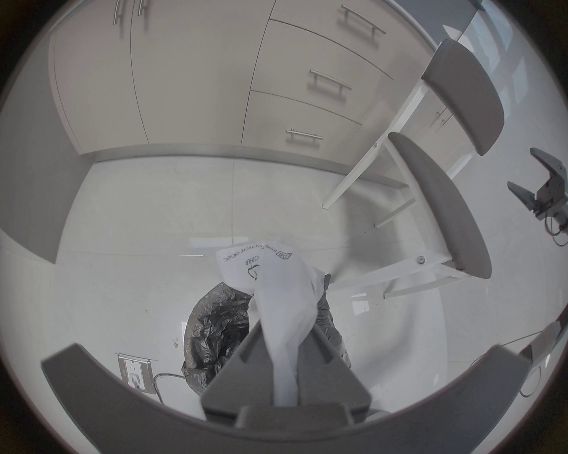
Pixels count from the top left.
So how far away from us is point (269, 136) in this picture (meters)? About 0.539 meters.
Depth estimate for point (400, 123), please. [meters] About 0.297 meters.
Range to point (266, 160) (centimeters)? About 71.6 centimeters.
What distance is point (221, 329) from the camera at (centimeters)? About 20.0 centimeters.
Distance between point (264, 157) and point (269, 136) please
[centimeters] About 16.1 centimeters.
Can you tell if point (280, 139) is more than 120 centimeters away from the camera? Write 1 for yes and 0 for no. 0
